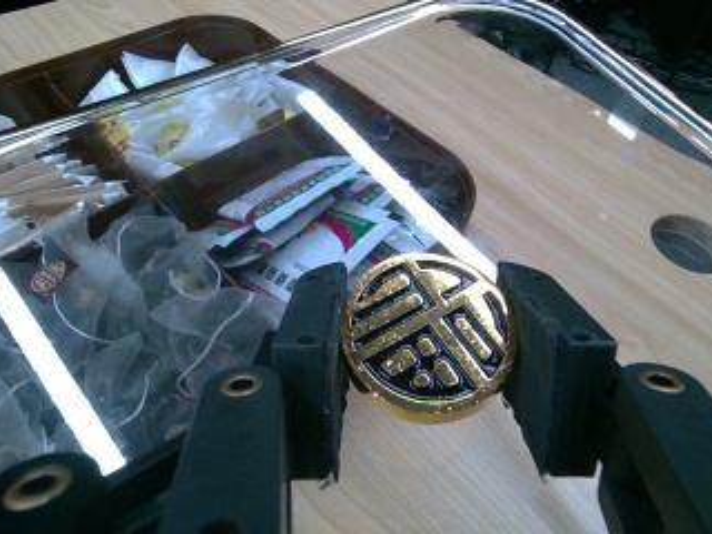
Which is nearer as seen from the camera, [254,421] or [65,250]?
[254,421]

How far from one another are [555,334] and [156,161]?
0.802ft

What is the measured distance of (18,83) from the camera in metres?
0.29

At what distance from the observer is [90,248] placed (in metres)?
0.22

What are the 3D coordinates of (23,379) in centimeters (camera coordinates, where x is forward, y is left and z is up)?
(18.3, 12.2, -4.1)

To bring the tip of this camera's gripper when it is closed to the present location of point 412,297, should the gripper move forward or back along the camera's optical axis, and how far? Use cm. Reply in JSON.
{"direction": "back", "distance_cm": 1.8}

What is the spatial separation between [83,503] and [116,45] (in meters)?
0.34

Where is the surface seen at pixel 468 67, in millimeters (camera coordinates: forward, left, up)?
(421, -100, 176)

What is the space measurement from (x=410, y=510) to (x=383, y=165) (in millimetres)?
178

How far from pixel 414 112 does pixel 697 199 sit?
0.699 feet

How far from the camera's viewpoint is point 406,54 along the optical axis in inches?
17.02

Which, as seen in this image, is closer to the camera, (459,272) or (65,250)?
(459,272)

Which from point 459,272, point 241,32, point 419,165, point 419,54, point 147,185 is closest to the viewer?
point 459,272

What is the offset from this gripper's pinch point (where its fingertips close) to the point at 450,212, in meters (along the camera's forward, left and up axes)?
(0.127, -0.033, 0.034)

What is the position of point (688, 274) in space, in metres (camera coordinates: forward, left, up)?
(0.283, -0.203, -0.005)

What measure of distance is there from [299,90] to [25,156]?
6.44 inches

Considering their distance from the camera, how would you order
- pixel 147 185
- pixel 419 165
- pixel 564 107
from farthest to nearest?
pixel 564 107 → pixel 419 165 → pixel 147 185

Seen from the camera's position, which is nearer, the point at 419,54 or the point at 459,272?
the point at 459,272

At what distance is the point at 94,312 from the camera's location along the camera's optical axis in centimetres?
19.7

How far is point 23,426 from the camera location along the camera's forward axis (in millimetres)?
173

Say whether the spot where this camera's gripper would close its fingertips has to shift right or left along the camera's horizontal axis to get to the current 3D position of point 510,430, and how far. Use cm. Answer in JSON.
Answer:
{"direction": "right", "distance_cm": 5.9}

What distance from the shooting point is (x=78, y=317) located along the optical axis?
19.5 cm

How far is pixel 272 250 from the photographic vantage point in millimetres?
243

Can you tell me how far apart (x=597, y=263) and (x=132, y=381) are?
0.26 metres

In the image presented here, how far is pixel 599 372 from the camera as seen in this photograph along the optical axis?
0.07m

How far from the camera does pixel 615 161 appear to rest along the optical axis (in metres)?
0.35

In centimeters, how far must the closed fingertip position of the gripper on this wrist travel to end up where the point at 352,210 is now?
14.4
